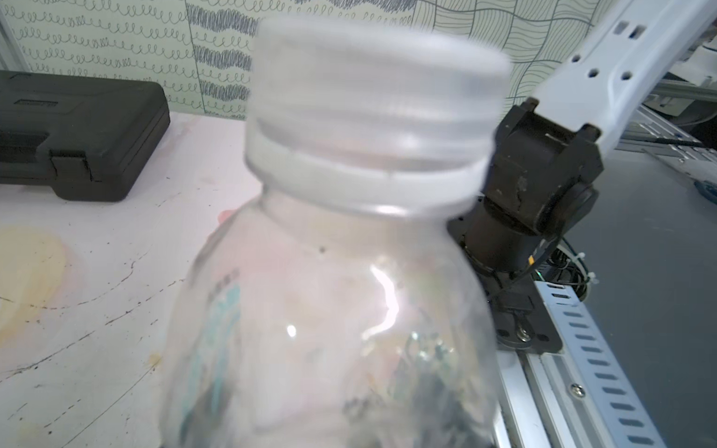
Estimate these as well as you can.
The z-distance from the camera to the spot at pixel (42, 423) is 19.0 cm.
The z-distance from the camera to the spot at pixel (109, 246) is 29.3 cm.
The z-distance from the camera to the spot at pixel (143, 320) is 25.0 cm.
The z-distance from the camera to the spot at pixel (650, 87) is 23.3 cm.
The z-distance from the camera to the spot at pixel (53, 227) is 29.5 cm.
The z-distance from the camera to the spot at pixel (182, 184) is 37.3 cm.
